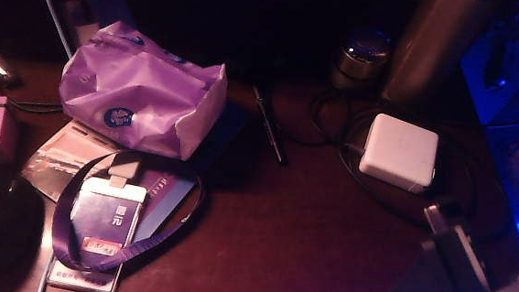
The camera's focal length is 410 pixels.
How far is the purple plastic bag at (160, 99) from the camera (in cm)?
38.1
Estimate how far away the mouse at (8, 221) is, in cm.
39.0
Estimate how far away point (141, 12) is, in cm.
55.3
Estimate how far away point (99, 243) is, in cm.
38.9
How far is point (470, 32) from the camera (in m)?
0.435
